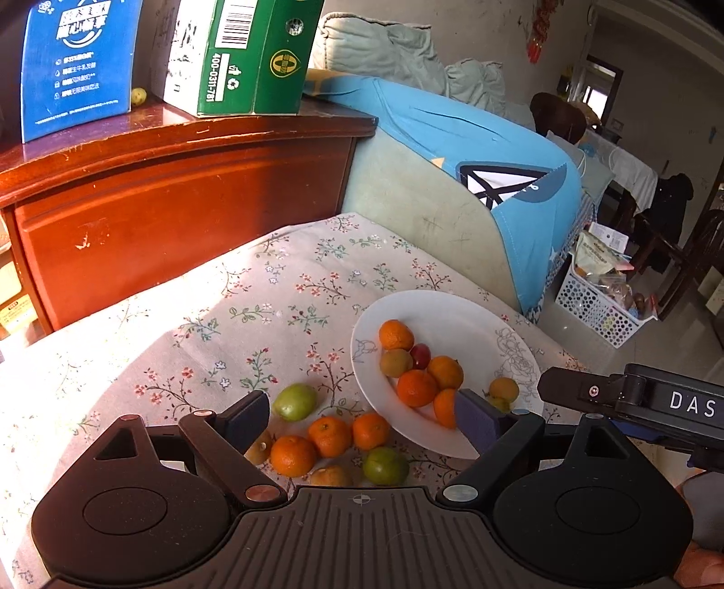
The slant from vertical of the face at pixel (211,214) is 2 degrees.
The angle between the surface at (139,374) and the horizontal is 0 degrees.
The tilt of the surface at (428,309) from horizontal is 16 degrees.
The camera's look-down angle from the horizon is 39 degrees.
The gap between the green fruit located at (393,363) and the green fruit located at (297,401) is 6.4cm.
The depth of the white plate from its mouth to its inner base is 1.2cm.
